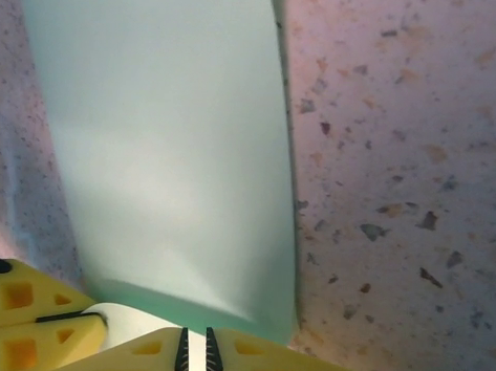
The approach-axis offset between the TCP and the paper seen at <151, 30> is 1.8 inches.
Compared with the fingertips, the paper seen at <151, 30> sits off to the side by 0.5 inches left.
